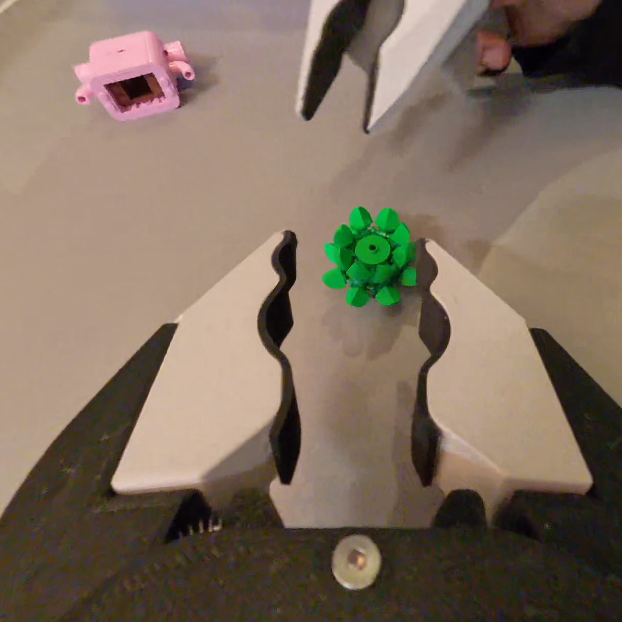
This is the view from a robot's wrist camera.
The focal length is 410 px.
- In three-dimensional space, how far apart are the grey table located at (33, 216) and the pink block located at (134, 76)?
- 4.3 in
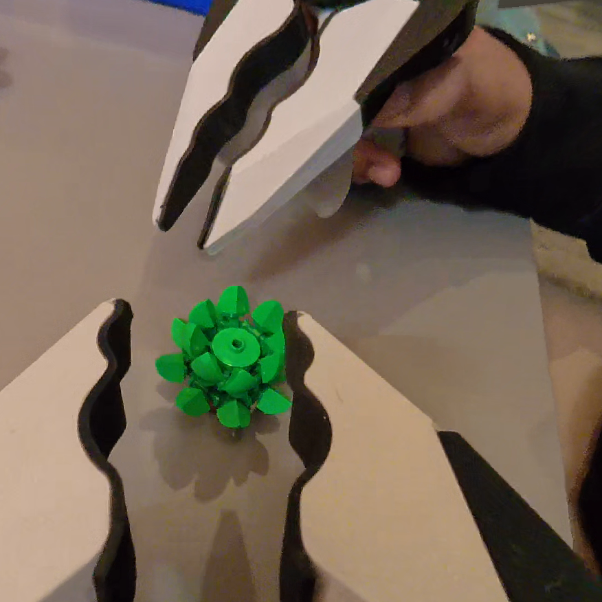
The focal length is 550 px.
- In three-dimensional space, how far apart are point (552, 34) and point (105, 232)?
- 104.7 in
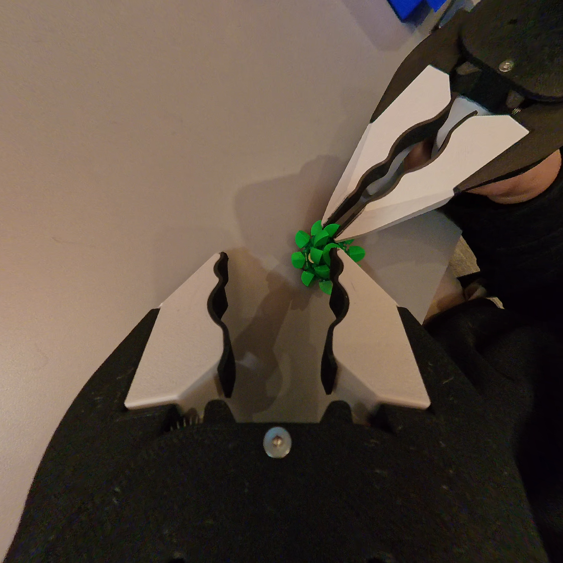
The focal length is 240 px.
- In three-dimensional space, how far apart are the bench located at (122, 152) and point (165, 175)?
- 0.9 in
